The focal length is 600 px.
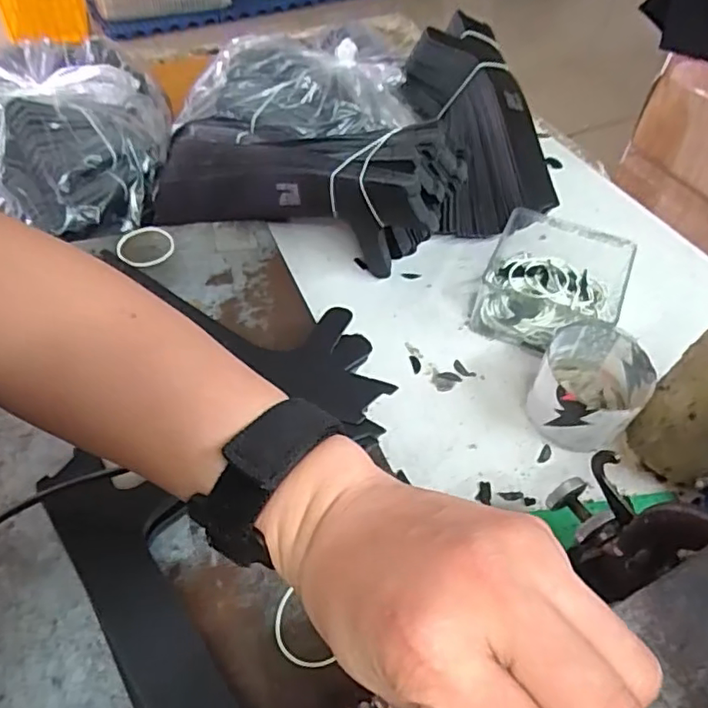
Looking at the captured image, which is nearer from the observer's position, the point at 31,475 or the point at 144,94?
the point at 31,475

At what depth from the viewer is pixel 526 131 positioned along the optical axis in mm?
559

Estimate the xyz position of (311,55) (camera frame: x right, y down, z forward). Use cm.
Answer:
(-4.4, -30.2, 61.7)

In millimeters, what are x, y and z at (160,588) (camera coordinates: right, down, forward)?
(-106, 128, 316)

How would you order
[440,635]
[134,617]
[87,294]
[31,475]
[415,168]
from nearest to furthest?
[440,635], [87,294], [134,617], [31,475], [415,168]

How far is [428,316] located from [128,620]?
0.973 feet

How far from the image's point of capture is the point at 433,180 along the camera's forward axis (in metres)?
0.443

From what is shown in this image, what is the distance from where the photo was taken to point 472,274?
507 millimetres

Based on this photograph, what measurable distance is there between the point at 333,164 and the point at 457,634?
385 mm

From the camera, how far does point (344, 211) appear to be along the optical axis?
0.478 meters

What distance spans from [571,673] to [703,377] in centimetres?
26.2

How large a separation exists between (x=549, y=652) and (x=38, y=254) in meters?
0.234

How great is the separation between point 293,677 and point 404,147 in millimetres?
360

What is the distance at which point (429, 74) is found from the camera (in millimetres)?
584

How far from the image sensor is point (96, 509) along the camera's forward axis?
12.88 inches

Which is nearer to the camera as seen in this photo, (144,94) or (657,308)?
(657,308)

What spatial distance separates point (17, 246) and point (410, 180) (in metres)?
0.266

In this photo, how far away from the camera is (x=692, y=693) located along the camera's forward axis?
18.1 centimetres

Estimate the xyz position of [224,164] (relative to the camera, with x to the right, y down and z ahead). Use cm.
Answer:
(-10.6, -15.3, 48.5)

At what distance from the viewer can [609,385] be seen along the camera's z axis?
0.422 m

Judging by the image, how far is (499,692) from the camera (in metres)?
0.136

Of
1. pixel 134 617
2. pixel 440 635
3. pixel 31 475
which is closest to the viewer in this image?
pixel 440 635

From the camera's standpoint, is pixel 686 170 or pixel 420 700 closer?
pixel 420 700
